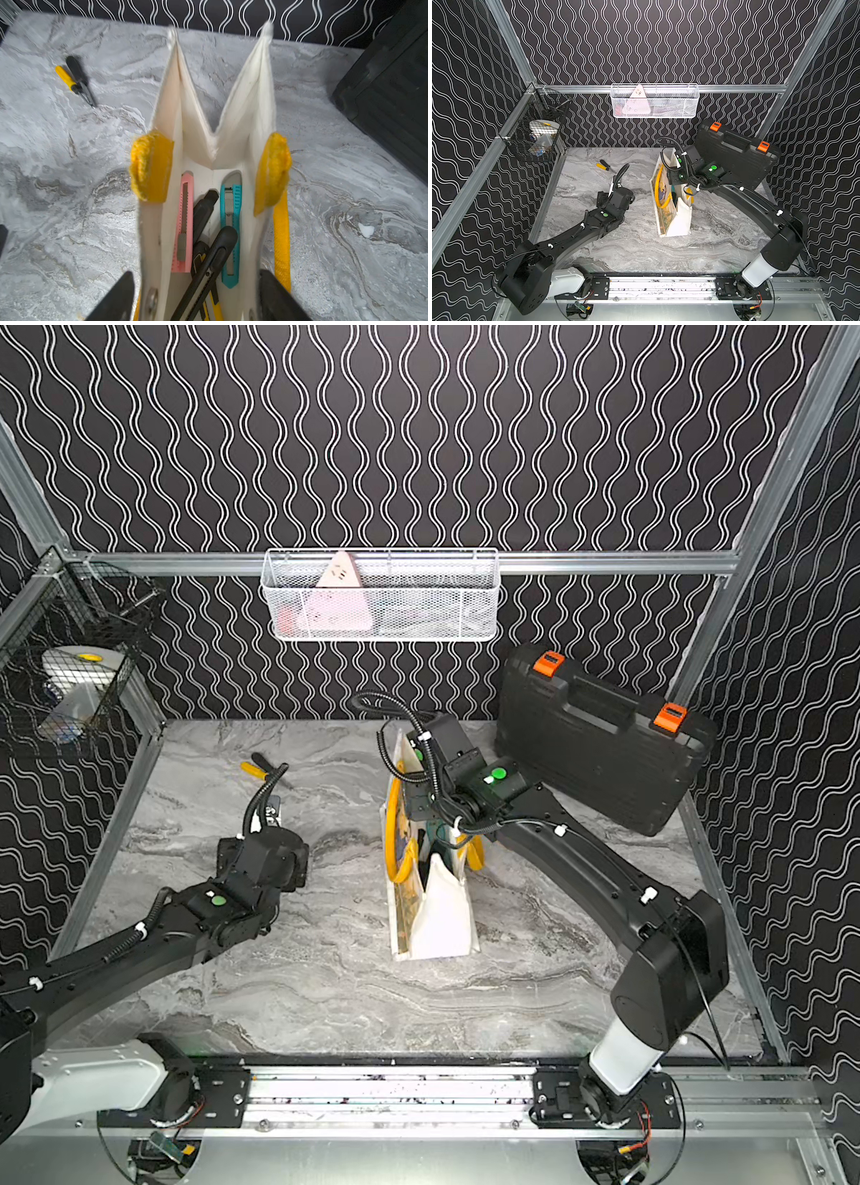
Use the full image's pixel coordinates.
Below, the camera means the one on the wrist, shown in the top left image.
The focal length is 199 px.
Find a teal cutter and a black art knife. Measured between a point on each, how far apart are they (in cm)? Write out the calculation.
Teal cutter: at (236, 204), depth ≈ 30.7 cm
Black art knife: at (215, 260), depth ≈ 27.2 cm
Difference in the image plane ≈ 7.5 cm
Depth difference = 30.7 − 27.2 = 3.5 cm
Distance = √(difference in the image plane² + depth difference²) = √(7.5² + 3.5²) = 8.3 cm
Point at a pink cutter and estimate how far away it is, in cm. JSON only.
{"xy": [184, 223], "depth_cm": 28.6}
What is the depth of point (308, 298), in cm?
28.3
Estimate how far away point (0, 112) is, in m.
0.414
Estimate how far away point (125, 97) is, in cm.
39.9
